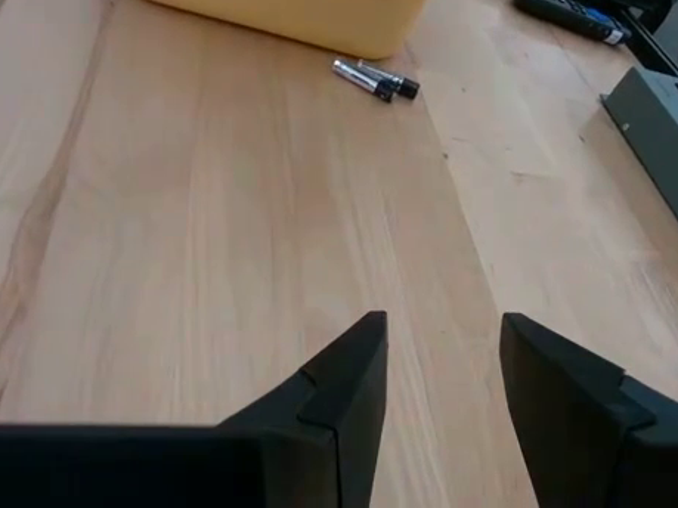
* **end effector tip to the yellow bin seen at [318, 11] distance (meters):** 0.249
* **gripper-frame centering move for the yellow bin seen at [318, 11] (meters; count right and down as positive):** -0.062, -0.087
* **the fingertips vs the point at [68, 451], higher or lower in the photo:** higher
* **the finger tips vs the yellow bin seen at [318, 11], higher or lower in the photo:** lower
